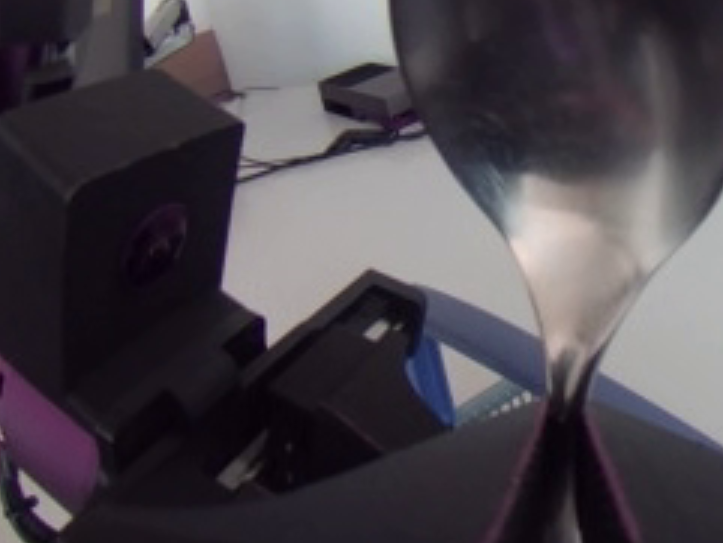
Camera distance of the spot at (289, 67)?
It's roughly 174.4 cm from the lens.
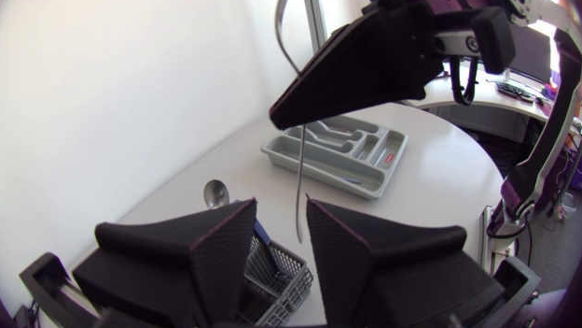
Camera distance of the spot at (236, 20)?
It's roughly 70.6 cm from the lens.
